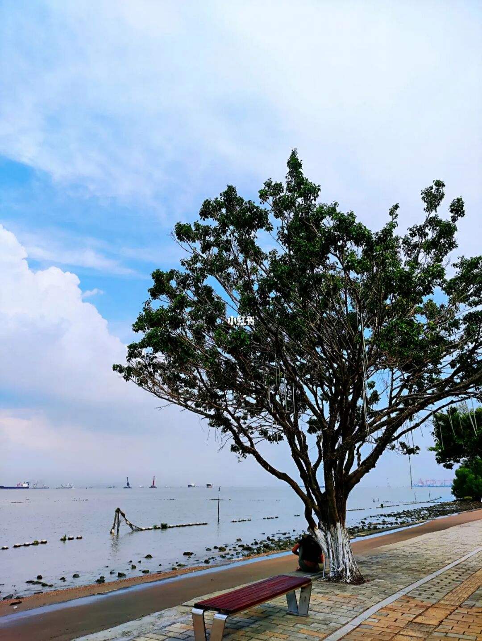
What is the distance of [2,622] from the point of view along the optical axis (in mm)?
12445

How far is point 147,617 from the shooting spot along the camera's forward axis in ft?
26.5

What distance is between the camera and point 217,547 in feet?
99.1

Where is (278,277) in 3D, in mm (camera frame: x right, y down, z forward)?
(884, -1015, 10820)

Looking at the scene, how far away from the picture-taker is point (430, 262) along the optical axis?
11.5 metres

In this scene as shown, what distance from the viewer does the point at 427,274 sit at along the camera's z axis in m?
9.35

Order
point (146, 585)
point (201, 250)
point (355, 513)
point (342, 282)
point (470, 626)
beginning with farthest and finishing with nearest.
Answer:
point (355, 513) → point (146, 585) → point (201, 250) → point (342, 282) → point (470, 626)

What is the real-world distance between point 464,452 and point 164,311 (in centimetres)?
3740

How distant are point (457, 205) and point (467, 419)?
82.7 ft

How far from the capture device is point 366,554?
1544cm

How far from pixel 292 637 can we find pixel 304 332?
245 inches

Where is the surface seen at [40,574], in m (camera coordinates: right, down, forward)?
(-9.82, 12.43, 22.59)

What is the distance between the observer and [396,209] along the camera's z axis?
1148 cm

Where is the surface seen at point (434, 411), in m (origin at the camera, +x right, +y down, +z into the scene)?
(4.74, 2.23, 11.30)

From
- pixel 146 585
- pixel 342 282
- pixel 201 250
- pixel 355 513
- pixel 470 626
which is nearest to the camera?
pixel 470 626

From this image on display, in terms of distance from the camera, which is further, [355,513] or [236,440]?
[355,513]

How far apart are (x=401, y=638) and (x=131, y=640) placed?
3.76 metres

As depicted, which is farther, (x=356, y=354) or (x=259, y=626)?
(x=356, y=354)

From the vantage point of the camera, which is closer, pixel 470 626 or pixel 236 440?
pixel 470 626

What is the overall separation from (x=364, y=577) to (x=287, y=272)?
7.27 m

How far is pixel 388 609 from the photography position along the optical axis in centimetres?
781

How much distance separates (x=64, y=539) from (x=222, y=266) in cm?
3375

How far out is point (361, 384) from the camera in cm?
1076
